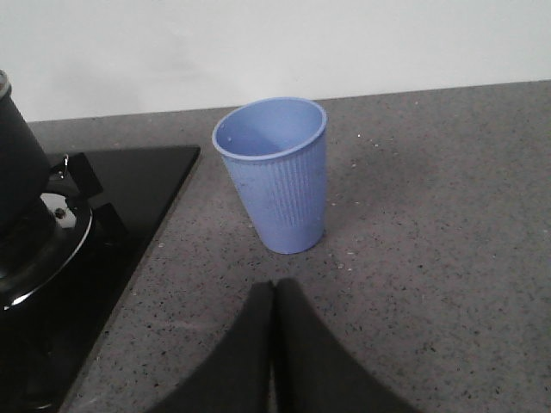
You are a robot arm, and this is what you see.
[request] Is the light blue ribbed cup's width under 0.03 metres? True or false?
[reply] False
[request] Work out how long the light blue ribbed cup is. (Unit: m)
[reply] 0.119 metres
